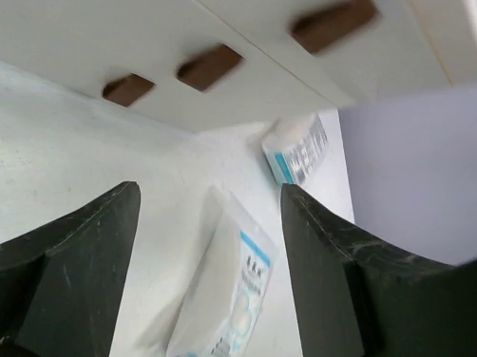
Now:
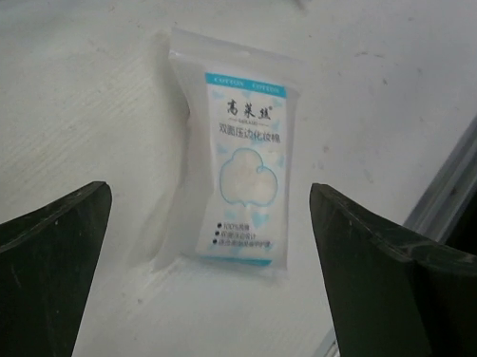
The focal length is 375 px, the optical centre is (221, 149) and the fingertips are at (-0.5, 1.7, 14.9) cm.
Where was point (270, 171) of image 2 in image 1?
[250, 313]
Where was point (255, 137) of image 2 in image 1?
[250, 286]
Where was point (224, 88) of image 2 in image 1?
[247, 246]
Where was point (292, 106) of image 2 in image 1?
[269, 274]
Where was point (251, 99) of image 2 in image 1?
[256, 260]
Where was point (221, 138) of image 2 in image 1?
[240, 280]
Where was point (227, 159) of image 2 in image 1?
[238, 295]
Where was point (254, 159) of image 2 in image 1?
[245, 301]
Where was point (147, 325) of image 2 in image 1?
out of view
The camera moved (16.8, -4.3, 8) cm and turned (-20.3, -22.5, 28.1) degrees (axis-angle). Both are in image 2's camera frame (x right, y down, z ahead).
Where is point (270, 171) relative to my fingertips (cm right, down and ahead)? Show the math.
Match in image 1: (250, 313)
Lens distortion: small
Corrected for the turn = (250, 313) rotated by (20.3, 22.5, -28.1) degrees = (448, 115)
Parallax in x = 448 - 270 = 178 px
Pixels from centre = 448 - 221 = 227 px
Depth = (focal length * move right - pixels from centre * move ahead) / parallax = (375 * 16.8 - 227 * 8) / 178 = (6300 - 1816) / 178 = 4484 / 178 = 25.2 cm
Right of the camera = (x - centre x) * depth / focal length = (270 - 221) * 25.2 / 375 = 3.3 cm
Down from the camera = (y - centre y) * depth / focal length = (171 - 149) * 25.2 / 375 = 1.5 cm
From the fingertips = (right, down, depth) - fingertips = (3.3, 1.5, 25.2) - (-0.5, 1.7, 14.9) = (3.8, -0.2, 10.3) cm
Between the fingers? no
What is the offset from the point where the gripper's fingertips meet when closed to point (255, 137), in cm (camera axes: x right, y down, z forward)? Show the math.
Match in image 1: (250, 286)
Lens distortion: small
Corrected for the turn = (250, 286) rotated by (20.3, 22.5, -28.1) degrees = (437, 90)
Parallax in x = 437 - 255 = 182 px
Pixels from centre = 437 - 221 = 216 px
Depth = (focal length * move right - pixels from centre * move ahead) / parallax = (375 * 16.8 - 216 * 8) / 182 = (6300 - 1728) / 182 = 4572 / 182 = 25.1 cm
Right of the camera = (x - centre x) * depth / focal length = (255 - 221) * 25.1 / 375 = 2.3 cm
Down from the camera = (y - centre y) * depth / focal length = (137 - 149) * 25.1 / 375 = -0.8 cm
From the fingertips = (right, down, depth) - fingertips = (2.3, -0.8, 25.1) - (-0.5, 1.7, 14.9) = (2.8, -2.5, 10.2) cm
Between the fingers? no
